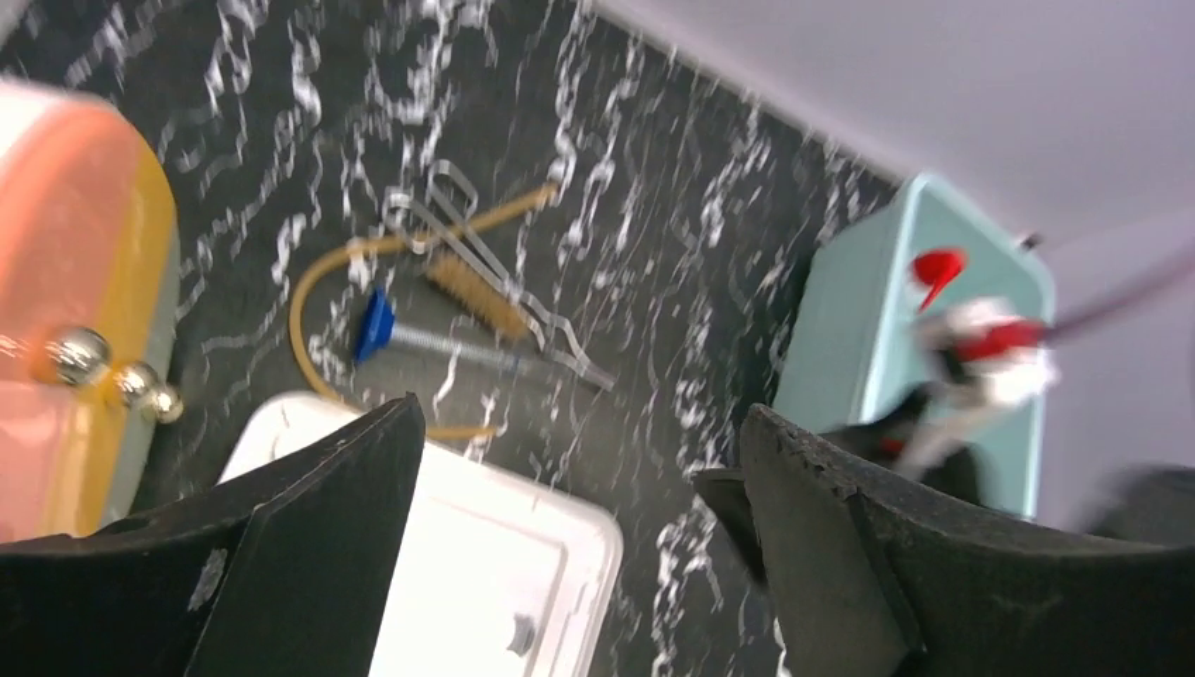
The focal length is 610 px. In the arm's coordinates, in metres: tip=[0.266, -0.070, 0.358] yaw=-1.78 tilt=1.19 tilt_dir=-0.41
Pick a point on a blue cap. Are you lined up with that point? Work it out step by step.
Blue cap: pixel (379, 313)
Where the gripper would land if lowered vertically: (377, 477)
Gap right in the picture: about -0.015 m
Gap up in the picture: about 0.109 m
Picture right, in the arm's axes = (cos(yaw), sin(yaw)) = (cos(-1.78), sin(-1.78)) = (-0.208, -0.978)
Picture up, in the arm's axes = (-sin(yaw), cos(yaw)) = (0.978, -0.208)
Move = gap right * picture right + gap up * picture up = -0.015 * (-0.208, -0.978) + 0.109 * (0.978, -0.208) = (0.110, -0.008) m
New position = tip + move = (0.266, -0.070) + (0.110, -0.008) = (0.376, -0.078) m
Distance to move = sqrt(0.110^2 + (-0.008)^2) = 0.110 m
Lined up (within 0.02 m)? 0.110 >= 0.02, so no
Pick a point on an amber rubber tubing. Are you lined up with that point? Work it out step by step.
Amber rubber tubing: pixel (384, 246)
Where the gripper would land if lowered vertically: (377, 477)
Gap right in the picture: about -0.012 m
Gap up in the picture: about 0.176 m
Picture right, in the arm's axes = (cos(yaw), sin(yaw)) = (cos(-1.78), sin(-1.78)) = (-0.208, -0.978)
Picture up, in the arm's axes = (-sin(yaw), cos(yaw)) = (0.978, -0.208)
Move = gap right * picture right + gap up * picture up = -0.012 * (-0.208, -0.978) + 0.176 * (0.978, -0.208) = (0.175, -0.025) m
New position = tip + move = (0.266, -0.070) + (0.175, -0.025) = (0.441, -0.095) m
Distance to move = sqrt(0.175^2 + (-0.025)^2) = 0.177 m
Lined up (within 0.02 m)? 0.177 >= 0.02, so no
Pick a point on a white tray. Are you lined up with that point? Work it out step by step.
White tray: pixel (512, 549)
Where the gripper would land if lowered vertically: (377, 477)
Gap right in the picture: about 0.104 m
Gap up in the picture: about -0.052 m
Picture right, in the arm's axes = (cos(yaw), sin(yaw)) = (cos(-1.78), sin(-1.78)) = (-0.208, -0.978)
Picture up, in the arm's axes = (-sin(yaw), cos(yaw)) = (0.978, -0.208)
Move = gap right * picture right + gap up * picture up = 0.104 * (-0.208, -0.978) + (-0.052) * (0.978, -0.208) = (-0.072, -0.091) m
New position = tip + move = (0.266, -0.070) + (-0.072, -0.091) = (0.194, -0.161) m
Distance to move = sqrt((-0.072)^2 + (-0.091)^2) = 0.116 m
Lined up (within 0.02 m)? 0.116 >= 0.02, so no
